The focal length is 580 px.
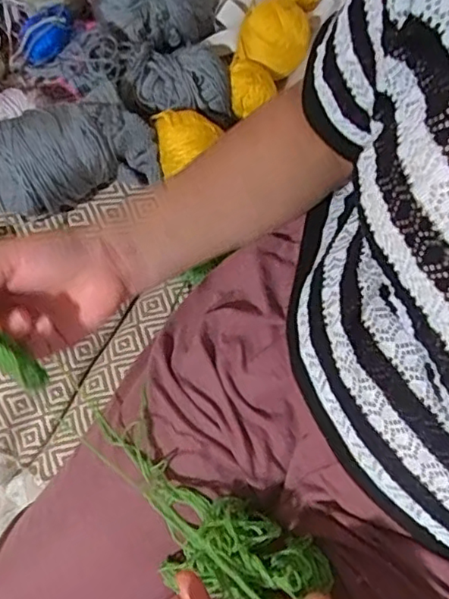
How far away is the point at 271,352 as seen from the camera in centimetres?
41.9

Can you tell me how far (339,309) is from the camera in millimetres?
371

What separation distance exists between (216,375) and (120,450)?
0.090 metres

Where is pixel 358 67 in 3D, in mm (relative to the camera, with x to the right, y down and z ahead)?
(76, -132, 336)

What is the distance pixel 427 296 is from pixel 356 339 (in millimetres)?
87

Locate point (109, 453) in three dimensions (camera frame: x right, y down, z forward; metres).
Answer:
(-0.085, 0.114, 0.431)

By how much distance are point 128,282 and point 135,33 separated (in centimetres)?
37.0

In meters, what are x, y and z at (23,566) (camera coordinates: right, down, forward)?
(-0.146, 0.193, 0.421)

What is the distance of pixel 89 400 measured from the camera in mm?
524

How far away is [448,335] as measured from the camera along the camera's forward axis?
0.279m

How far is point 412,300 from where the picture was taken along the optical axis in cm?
29.5

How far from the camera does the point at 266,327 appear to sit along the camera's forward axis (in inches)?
16.78

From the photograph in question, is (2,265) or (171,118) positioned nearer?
(2,265)

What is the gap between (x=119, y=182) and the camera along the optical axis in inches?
22.89

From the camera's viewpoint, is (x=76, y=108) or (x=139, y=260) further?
(x=76, y=108)

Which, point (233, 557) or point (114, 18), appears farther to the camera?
point (114, 18)

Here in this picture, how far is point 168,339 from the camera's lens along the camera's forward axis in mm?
463

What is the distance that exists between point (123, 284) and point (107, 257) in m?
0.019

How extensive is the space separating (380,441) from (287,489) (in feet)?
0.294

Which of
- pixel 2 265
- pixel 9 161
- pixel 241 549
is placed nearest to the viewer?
pixel 2 265

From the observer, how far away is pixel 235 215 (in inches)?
15.45

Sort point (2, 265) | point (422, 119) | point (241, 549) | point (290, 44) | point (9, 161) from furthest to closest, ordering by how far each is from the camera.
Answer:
point (290, 44) → point (9, 161) → point (241, 549) → point (2, 265) → point (422, 119)

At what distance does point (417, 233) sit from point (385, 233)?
0.024 meters
